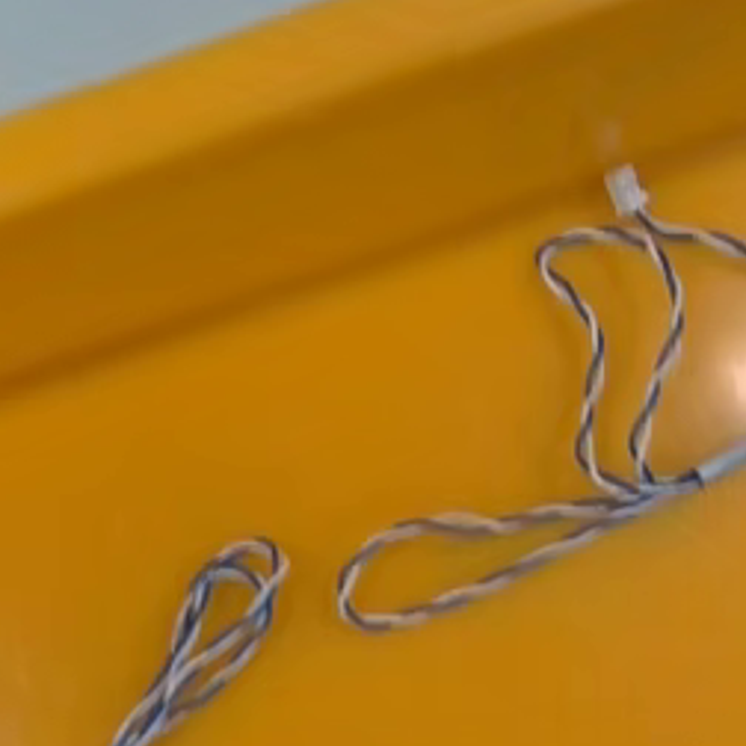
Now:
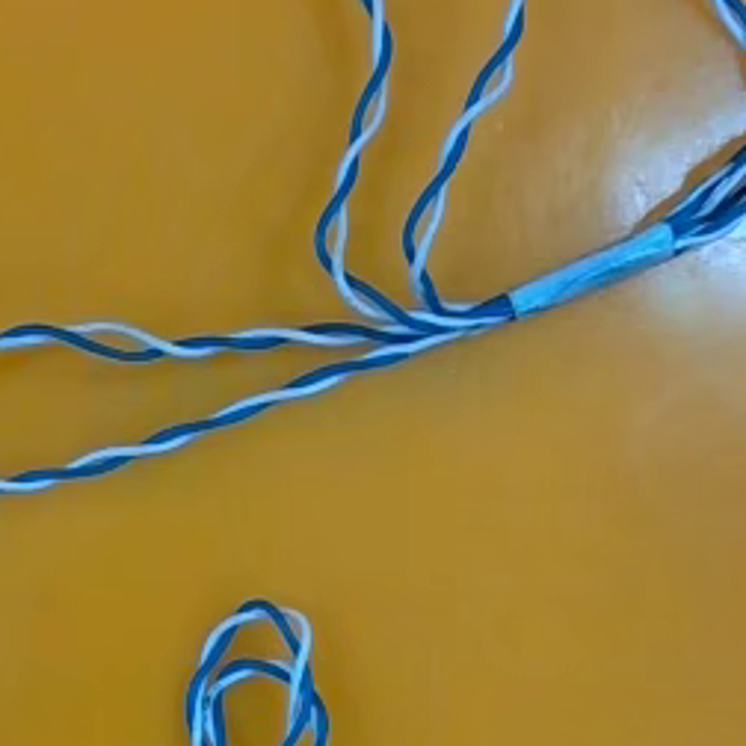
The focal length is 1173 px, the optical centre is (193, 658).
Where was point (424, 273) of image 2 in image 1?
[644, 463]
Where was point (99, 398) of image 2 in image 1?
[450, 561]
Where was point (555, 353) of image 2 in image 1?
[731, 501]
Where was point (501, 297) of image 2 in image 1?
[692, 471]
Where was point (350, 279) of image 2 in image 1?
[600, 472]
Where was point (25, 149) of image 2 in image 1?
[392, 424]
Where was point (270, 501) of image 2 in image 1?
[563, 611]
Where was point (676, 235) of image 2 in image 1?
out of view
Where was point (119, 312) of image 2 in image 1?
[457, 509]
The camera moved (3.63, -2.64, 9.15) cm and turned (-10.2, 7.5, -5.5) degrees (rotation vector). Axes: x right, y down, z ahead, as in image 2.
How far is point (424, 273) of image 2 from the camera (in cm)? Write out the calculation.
Match in image 1: (644, 463)
Lens distortion: small
Corrected for the turn = (644, 463) rotated by (10.2, -7.5, 5.5) degrees = (517, 291)
Parallax in x = 517 − 424 = 93 px
Pixels from centre = 517 − 193 = 324 px
Depth = (focal length × move right − pixels from centre × move ahead) ÷ parallax = (1173 × 3.63 − 324 × 9.15) ÷ 93 = (4257.99 − 2964.6) ÷ 93 = 1293.39 ÷ 93 = 13.9 cm
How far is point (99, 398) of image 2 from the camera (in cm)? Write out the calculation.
Match in image 1: (450, 561)
Lens distortion: small
Corrected for the turn = (450, 561) rotated by (10.2, -7.5, 5.5) degrees = (316, 368)
Parallax in x = 316 − 99 = 217 px
Pixels from centre = 316 − 193 = 123 px
Depth = (focal length × move right − pixels from centre × move ahead) ÷ parallax = (1173 × 3.63 − 123 × 9.15) ÷ 217 = (4257.99 − 1125.45) ÷ 217 = 3132.54 ÷ 217 = 14.4 cm
